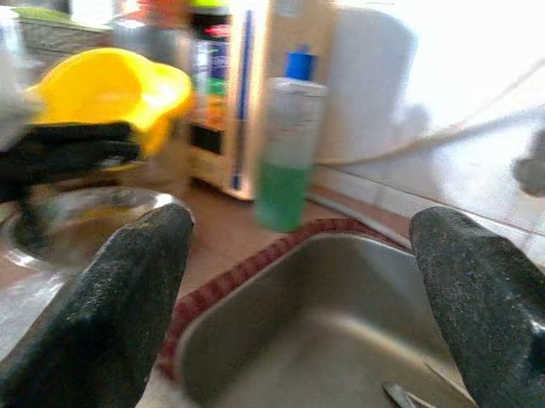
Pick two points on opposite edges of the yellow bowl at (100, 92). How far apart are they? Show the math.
Actual size ≈ 12.1 cm
Edge pixels: (45, 76), (179, 117)
Size in the image = √((179 - 45)² + (117 - 76)²) = 140 px
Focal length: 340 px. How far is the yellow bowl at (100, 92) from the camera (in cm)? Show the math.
Distance from the camera = focal length · actual size / size in the image = 340 · 12.1 / 140 = 29.4 cm
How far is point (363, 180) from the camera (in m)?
0.513
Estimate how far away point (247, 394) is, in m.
0.352
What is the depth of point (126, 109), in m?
0.312
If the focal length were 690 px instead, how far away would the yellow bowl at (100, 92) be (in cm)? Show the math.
Distance from the camera = focal length · actual size / size in the image = 690 · 12.1 / 140 = 59.6 cm
